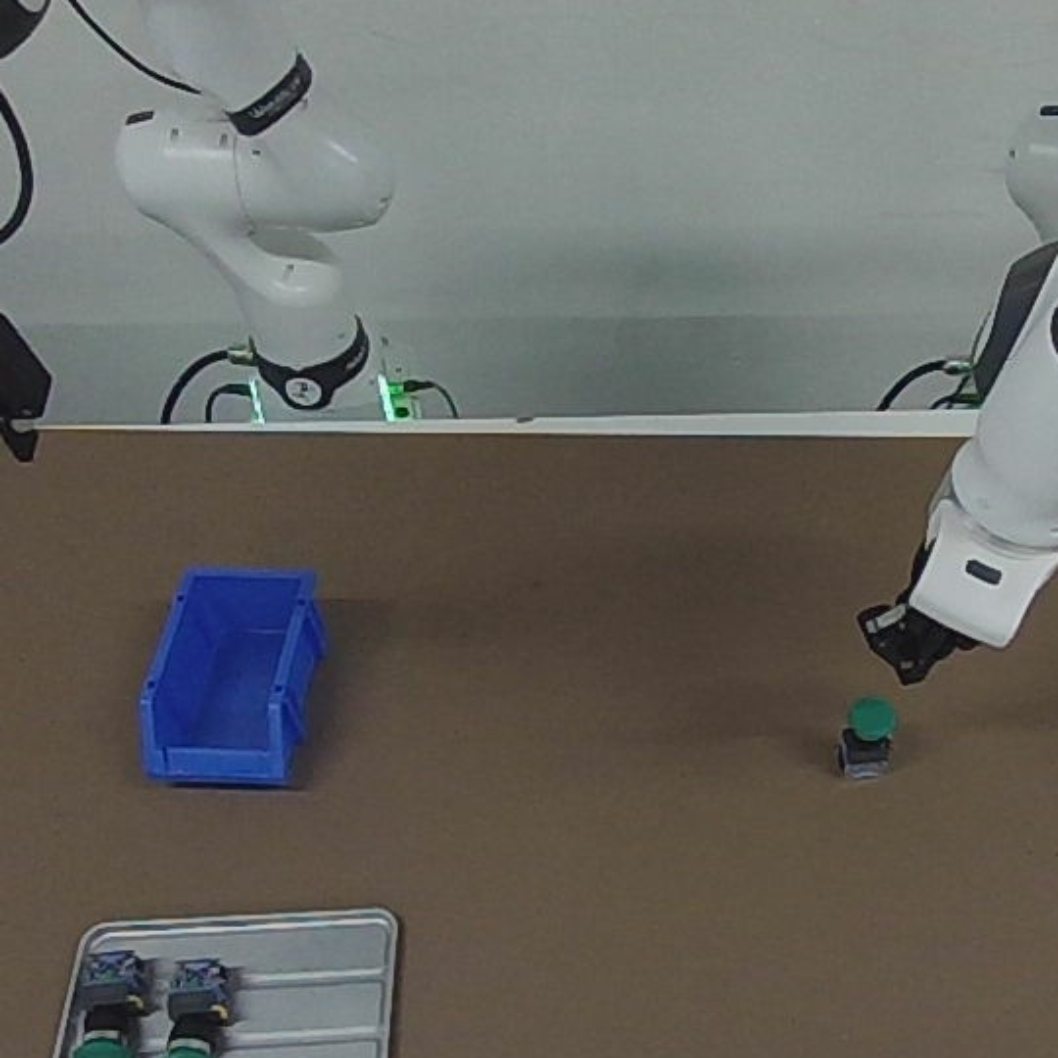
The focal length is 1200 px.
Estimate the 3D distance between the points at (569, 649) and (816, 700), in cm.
22.5
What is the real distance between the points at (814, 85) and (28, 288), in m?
1.19
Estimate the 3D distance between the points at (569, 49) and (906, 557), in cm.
87.0
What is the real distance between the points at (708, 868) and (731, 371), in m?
1.23
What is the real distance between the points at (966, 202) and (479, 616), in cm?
108.5
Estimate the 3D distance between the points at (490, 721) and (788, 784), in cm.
26.0
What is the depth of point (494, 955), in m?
0.92
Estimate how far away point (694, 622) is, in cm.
110.1
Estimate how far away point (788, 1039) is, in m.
0.88
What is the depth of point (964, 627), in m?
0.71
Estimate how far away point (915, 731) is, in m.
1.04
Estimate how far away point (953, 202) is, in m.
1.75
